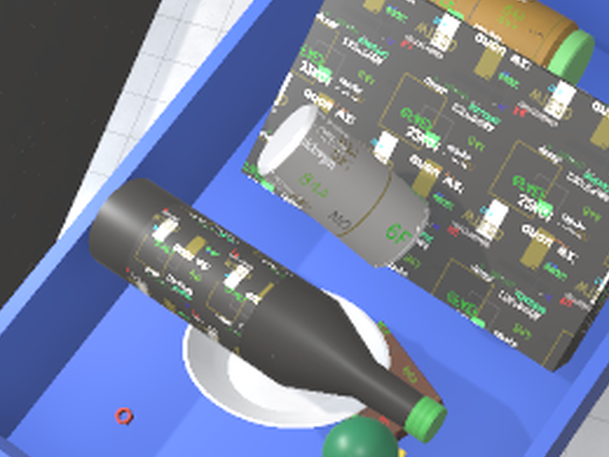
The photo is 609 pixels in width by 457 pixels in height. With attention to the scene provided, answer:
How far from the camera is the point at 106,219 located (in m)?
0.915

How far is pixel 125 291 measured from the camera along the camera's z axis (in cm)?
103.8

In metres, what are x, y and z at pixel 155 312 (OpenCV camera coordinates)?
(-0.126, 0.073, 1.026)

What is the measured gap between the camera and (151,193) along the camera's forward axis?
3.034 feet

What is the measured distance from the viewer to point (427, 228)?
0.938 metres

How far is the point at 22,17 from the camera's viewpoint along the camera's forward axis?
1.152 m

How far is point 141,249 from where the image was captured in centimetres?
90.0

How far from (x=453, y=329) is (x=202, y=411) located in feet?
0.721

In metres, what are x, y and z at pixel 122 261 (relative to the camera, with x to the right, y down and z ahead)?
(-0.136, 0.026, 0.912)

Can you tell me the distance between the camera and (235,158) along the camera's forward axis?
1070mm

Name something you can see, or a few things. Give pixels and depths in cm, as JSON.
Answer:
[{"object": "can", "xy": [343, 186], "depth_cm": 86.8}]

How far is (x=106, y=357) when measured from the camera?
3.341ft
